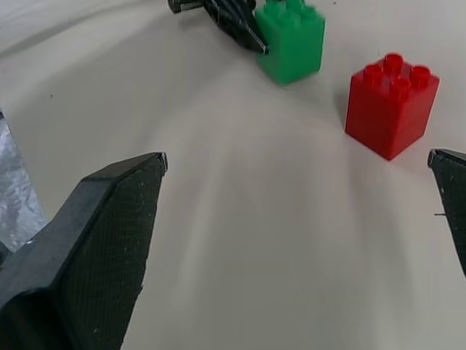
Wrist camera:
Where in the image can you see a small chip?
I don't see any small chip in this image.
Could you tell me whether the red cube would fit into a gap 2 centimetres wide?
Nope
